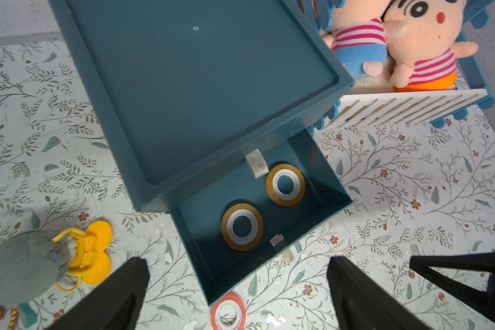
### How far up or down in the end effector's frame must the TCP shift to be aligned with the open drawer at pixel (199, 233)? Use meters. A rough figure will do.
down: 0.12

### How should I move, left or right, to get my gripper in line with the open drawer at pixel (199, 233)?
left

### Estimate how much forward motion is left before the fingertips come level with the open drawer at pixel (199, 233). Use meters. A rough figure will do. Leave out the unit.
0.13

